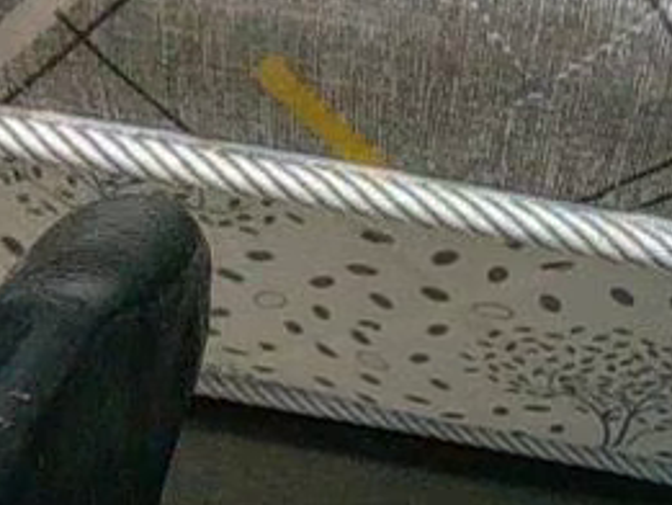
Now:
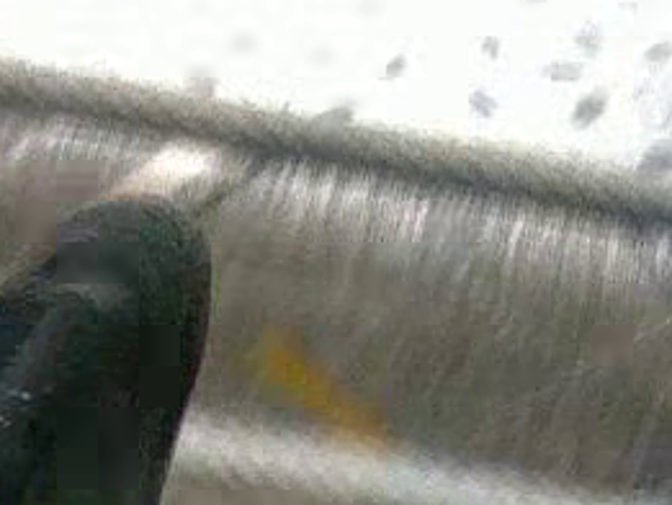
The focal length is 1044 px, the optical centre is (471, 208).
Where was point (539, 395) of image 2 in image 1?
[526, 99]
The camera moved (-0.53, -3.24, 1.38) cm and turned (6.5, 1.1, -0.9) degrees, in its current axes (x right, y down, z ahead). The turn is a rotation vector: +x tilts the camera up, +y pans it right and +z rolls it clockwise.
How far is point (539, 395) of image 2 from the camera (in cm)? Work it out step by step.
Match in image 1: (526, 99)
Lens distortion: small
With the camera's turn undone = (526, 99) rotated by (-6.5, -1.1, 0.9) degrees = (506, 219)
Shift in y = 219 - 395 = -176 px
Pixels from centre = 219 - 208 = 11 px
Depth = (focal length * move down - pixels from centre * move ahead) / shift = (1044 * (-3.24) - 11 * 1.38) / (-176) = (-3382.56 - 15.18) / (-176) = -3397.74 / (-176) = 19.3 cm
